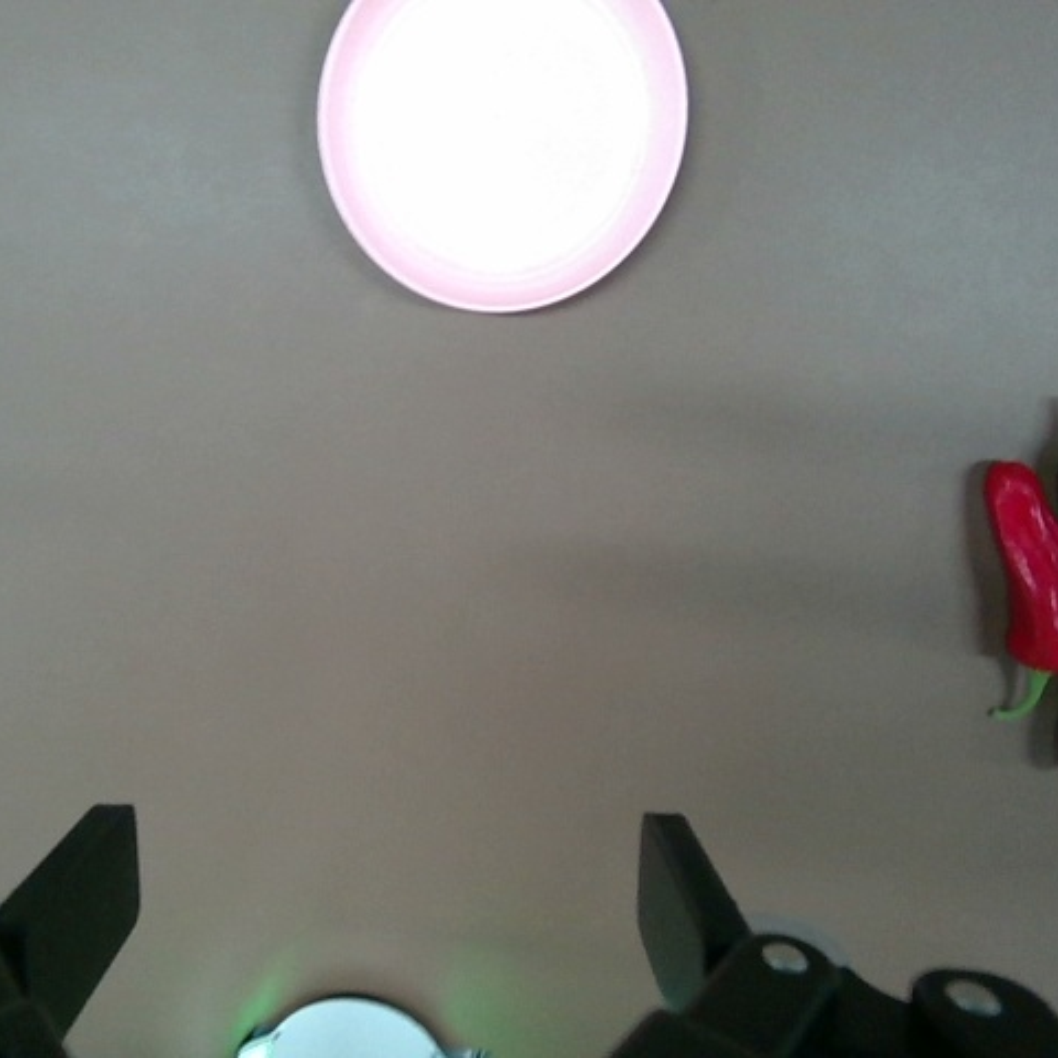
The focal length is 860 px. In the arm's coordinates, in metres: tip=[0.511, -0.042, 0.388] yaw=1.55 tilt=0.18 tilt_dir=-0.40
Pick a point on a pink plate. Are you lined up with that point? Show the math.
Pink plate: pixel (503, 137)
Where the gripper would land: (467, 480)
Gap right in the picture ~ 0.024 m
Gap up in the picture ~ 0.199 m
Picture right, in the arm's axes = (cos(yaw), sin(yaw)) = (cos(1.55), sin(1.55)) = (0.021, 1.000)
Picture up, in the arm's axes = (-sin(yaw), cos(yaw)) = (-1.000, 0.021)
Move = gap right * picture right + gap up * picture up = 0.024 * (0.021, 1.000) + 0.199 * (-1.000, 0.021) = (-0.198, 0.028) m
Target = tip + move = (0.511, -0.042) + (-0.198, 0.028) = (0.313, -0.014) m
Length of the move = sqrt((-0.198)**2 + 0.028**2) = 0.200 m
Lined up (within 0.02 m)? 0.200 >= 0.02, so no
